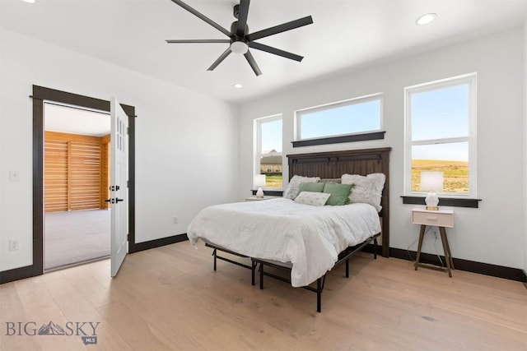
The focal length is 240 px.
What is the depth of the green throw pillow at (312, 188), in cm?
361.4
